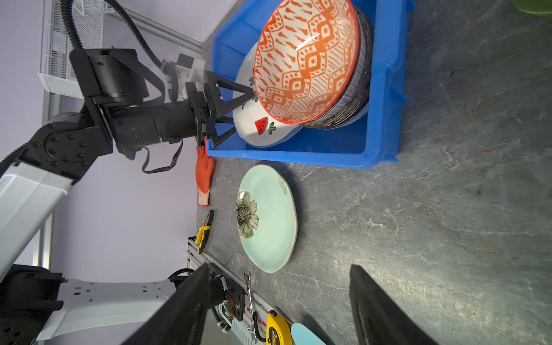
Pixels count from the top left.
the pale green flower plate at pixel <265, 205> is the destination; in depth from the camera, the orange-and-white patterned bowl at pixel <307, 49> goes farther
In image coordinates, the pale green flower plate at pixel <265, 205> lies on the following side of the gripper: left.
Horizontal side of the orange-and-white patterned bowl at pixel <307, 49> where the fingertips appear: left
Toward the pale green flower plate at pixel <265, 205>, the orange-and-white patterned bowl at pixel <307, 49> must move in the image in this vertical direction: down.
